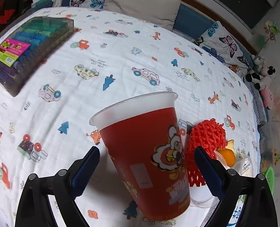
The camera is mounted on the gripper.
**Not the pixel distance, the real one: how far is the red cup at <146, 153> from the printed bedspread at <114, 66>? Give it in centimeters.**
17.0 cm

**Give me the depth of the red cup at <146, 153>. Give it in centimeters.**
8.3 cm

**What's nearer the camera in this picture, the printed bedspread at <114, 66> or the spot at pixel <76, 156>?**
the spot at pixel <76, 156>

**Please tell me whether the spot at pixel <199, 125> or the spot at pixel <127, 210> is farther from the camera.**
the spot at pixel <199, 125>

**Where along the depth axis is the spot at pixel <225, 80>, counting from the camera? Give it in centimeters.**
31.0 cm

